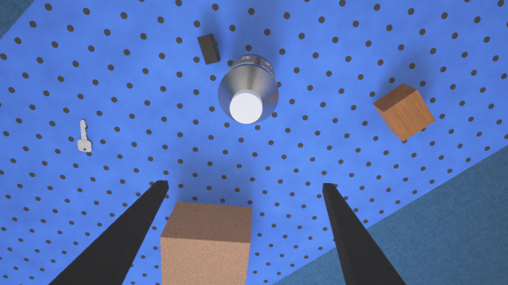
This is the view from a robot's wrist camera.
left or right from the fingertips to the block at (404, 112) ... right
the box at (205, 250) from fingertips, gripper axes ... 3 inches left, then 10 inches down, then 6 inches forward
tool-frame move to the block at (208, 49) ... 3 inches left, then 1 inch up, then 9 inches forward
